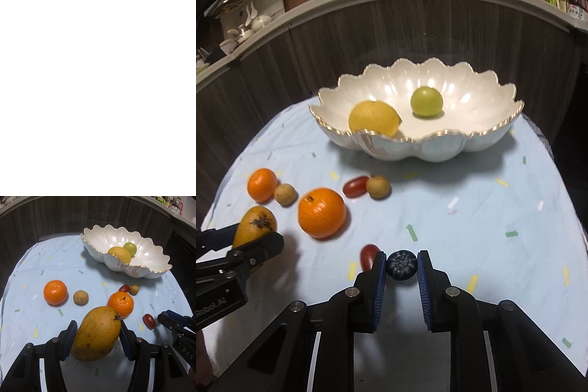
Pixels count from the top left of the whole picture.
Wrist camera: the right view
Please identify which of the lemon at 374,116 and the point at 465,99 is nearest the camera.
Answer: lemon at 374,116
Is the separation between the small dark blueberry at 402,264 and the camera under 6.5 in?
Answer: Yes.
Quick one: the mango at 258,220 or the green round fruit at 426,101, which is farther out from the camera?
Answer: green round fruit
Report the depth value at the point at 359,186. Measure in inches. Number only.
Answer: 7.3
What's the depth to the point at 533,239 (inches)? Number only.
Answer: 5.0
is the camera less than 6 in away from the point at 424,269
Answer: Yes.
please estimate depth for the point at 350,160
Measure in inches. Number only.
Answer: 8.9
